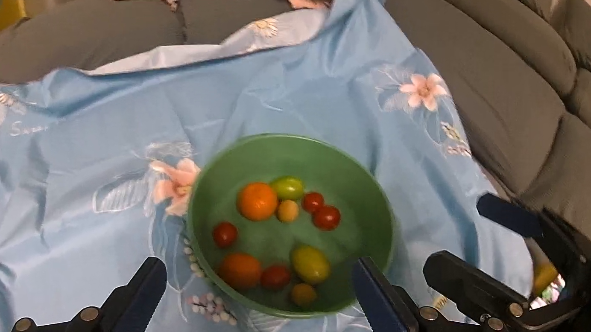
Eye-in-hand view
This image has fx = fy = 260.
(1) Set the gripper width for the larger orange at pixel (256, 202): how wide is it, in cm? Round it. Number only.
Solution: 5
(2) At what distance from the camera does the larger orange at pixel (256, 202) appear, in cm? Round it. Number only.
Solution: 29
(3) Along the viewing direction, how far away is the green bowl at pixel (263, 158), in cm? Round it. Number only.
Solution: 31
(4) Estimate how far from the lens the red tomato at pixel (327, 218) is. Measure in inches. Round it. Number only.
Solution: 12
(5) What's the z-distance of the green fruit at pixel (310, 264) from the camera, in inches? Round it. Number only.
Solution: 10
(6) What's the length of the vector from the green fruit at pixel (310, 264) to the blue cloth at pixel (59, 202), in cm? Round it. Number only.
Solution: 32
